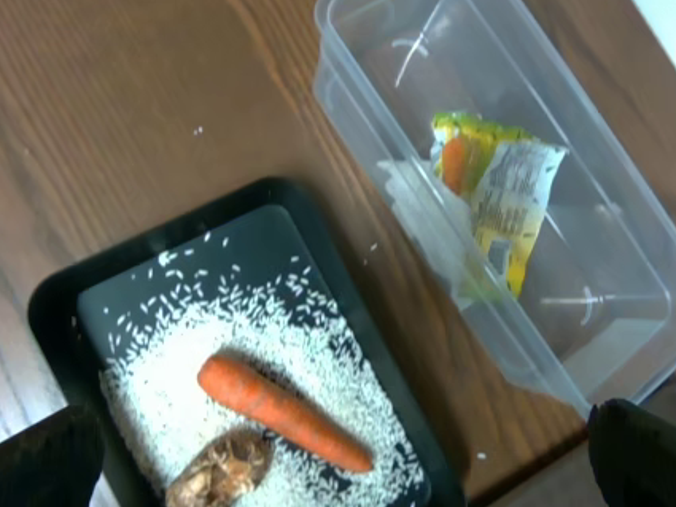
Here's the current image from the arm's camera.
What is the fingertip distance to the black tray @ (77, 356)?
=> Approx. 300 mm
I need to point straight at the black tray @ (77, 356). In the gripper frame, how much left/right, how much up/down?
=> 176 mm to the left; 140 mm down
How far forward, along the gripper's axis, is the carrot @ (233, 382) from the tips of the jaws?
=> Approx. 189 mm
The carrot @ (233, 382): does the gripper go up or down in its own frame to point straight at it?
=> Down
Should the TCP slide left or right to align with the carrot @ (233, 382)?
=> Left
